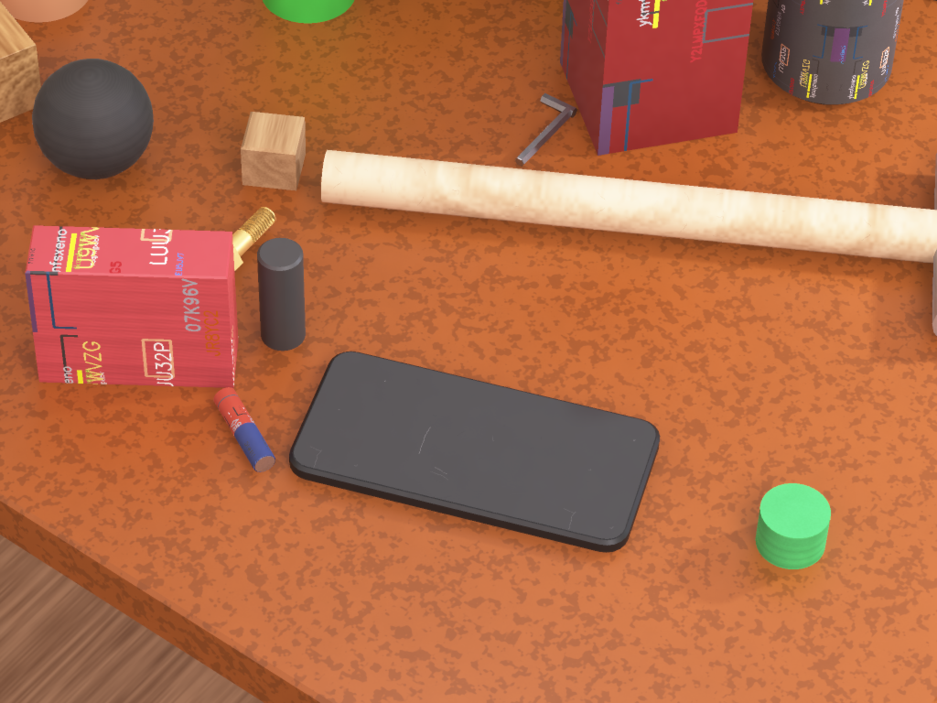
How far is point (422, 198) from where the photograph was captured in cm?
138.3

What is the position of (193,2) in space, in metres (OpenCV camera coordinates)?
(-0.139, -0.176, 1.497)

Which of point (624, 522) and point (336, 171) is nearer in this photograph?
point (624, 522)

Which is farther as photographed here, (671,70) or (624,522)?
(671,70)

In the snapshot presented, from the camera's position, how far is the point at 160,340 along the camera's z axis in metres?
1.301

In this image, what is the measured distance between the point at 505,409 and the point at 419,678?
0.475 ft

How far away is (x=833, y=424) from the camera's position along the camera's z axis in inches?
51.84

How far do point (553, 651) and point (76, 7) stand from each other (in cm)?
45.7

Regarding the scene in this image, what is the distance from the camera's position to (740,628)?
1.240m

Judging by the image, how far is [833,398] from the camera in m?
1.327

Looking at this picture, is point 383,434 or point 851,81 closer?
point 383,434

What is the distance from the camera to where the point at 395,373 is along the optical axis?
52.00 inches

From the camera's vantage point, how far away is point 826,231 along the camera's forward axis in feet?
4.492

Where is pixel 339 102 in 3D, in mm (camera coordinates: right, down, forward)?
(-63, -121, 1450)

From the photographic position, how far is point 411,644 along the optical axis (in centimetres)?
123.1

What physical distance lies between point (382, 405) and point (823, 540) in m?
0.203

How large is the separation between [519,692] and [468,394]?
15.6cm
